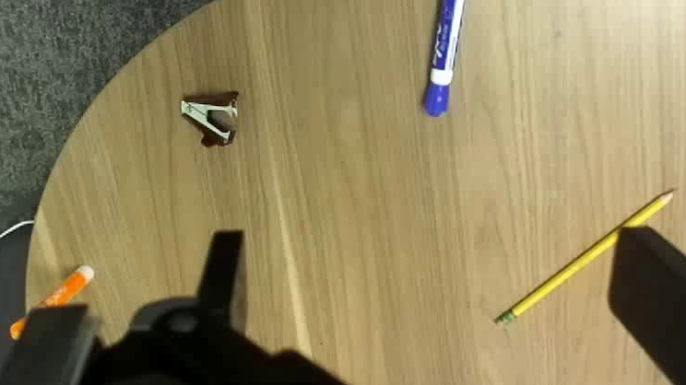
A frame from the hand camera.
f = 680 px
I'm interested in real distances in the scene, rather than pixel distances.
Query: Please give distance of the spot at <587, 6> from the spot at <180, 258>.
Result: 17.3 inches
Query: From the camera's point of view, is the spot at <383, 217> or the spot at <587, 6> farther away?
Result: The spot at <383, 217>
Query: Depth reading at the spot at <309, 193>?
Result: 24.8 inches
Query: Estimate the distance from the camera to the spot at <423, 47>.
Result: 22.1 inches
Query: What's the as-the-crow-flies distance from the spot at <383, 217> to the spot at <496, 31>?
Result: 7.5 inches
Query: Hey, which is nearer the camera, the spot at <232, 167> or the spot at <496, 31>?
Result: The spot at <496, 31>
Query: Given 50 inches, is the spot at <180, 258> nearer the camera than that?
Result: Yes
